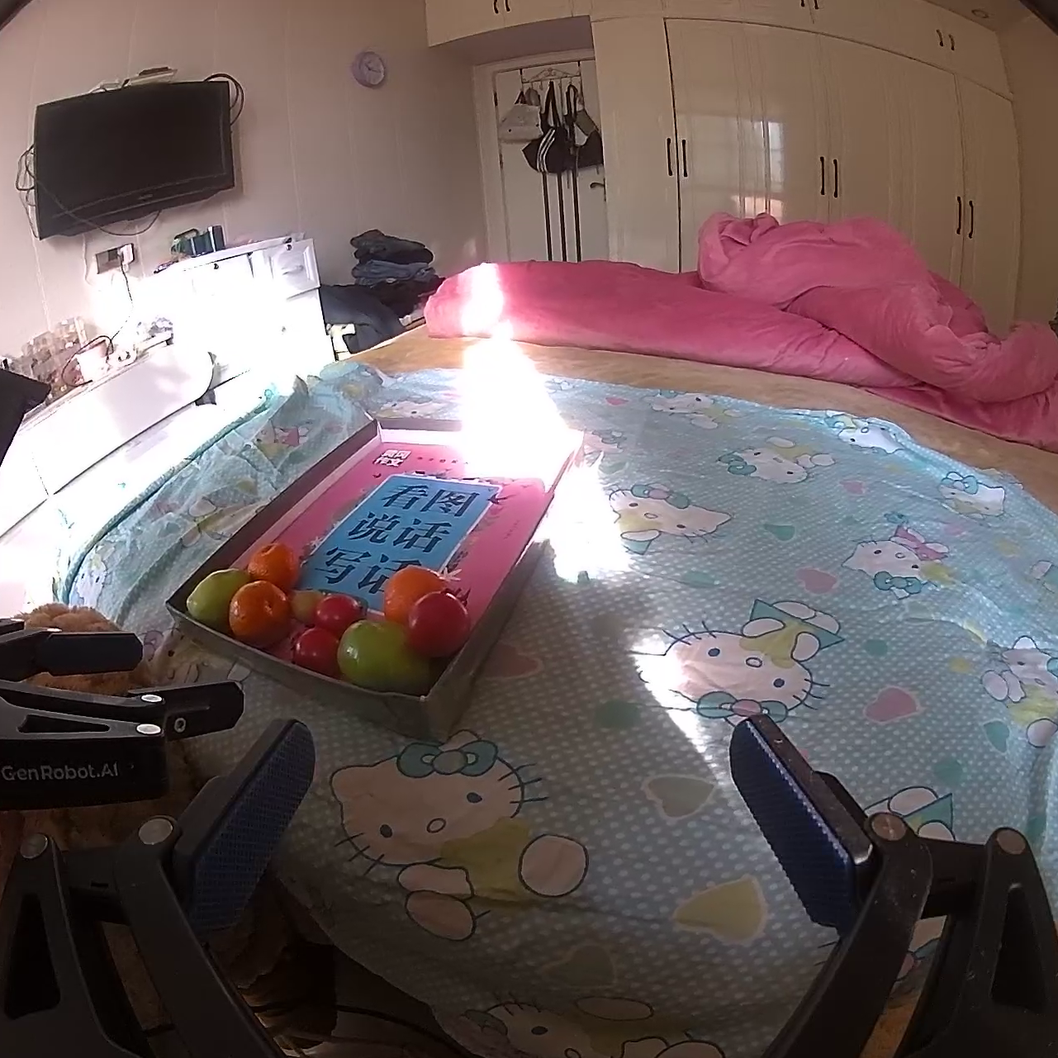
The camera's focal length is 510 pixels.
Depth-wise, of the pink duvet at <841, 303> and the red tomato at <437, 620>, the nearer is the red tomato.
